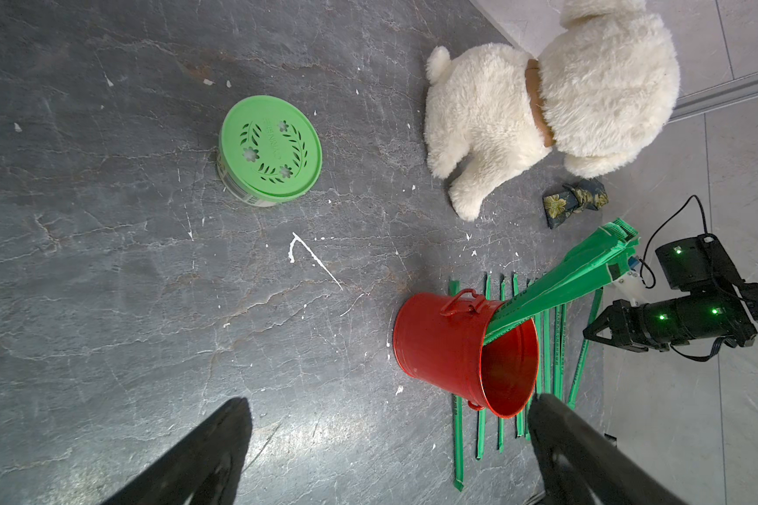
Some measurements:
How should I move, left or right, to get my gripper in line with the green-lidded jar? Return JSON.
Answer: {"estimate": "left"}
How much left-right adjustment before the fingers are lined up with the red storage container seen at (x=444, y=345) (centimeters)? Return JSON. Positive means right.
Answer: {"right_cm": 4.7}
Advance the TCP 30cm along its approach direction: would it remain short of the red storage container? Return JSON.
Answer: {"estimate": false}
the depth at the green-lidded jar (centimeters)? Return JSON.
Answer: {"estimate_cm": 20.2}
